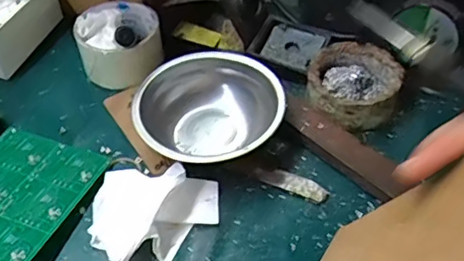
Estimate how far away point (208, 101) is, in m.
0.440
